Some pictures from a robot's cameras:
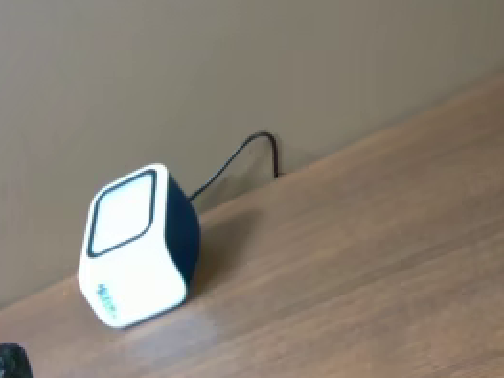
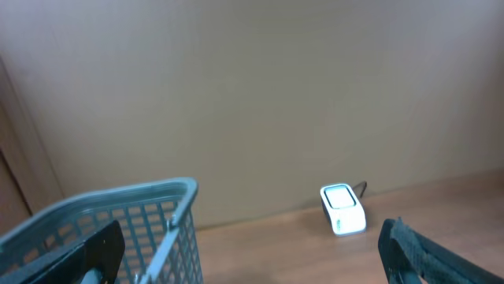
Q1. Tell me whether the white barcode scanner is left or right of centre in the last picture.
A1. Right

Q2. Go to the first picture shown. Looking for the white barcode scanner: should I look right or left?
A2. Left

